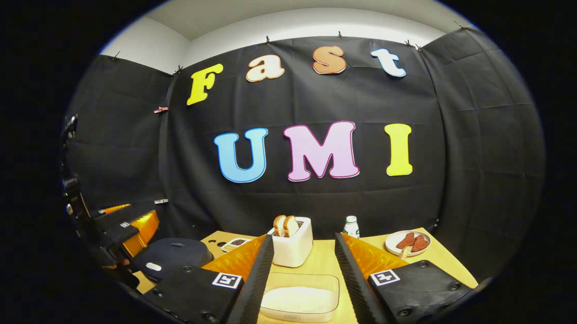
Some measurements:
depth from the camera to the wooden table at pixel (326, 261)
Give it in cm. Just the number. 51.8
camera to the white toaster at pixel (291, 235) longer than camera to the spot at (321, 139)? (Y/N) N
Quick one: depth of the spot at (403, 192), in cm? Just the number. 70.1
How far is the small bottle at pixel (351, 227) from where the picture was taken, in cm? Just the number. 51.6
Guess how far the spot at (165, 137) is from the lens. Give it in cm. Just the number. 82.6
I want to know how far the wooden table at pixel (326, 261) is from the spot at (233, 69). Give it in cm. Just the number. 127.9
